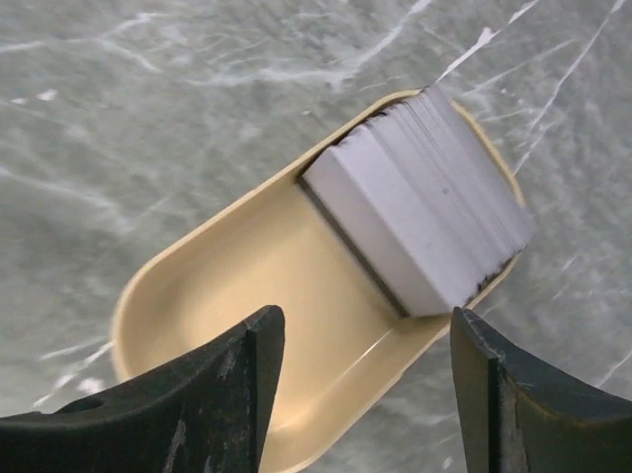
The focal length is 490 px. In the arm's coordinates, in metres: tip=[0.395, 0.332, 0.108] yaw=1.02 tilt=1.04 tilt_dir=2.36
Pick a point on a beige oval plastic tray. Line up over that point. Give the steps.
Beige oval plastic tray: pixel (226, 294)
Spot straight below the gripper: (303, 318)
Offset right in the image ~ -0.036 m
Offset up in the image ~ 0.011 m
Image right, in the arm's axes = (cos(yaw), sin(yaw)) = (cos(1.02), sin(1.02)) = (0.523, 0.852)
Image up, in the arm's axes = (-sin(yaw), cos(yaw)) = (-0.852, 0.523)
Move = offset right * image right + offset up * image up = -0.036 * (0.523, 0.852) + 0.011 * (-0.852, 0.523) = (-0.028, -0.025) m
New position = tip + move = (0.395, 0.332) + (-0.028, -0.025) = (0.367, 0.307) m
Distance to move = sqrt((-0.028)**2 + (-0.025)**2) = 0.038 m
Already lined up (within 0.02 m)? 0.038 >= 0.02, so no
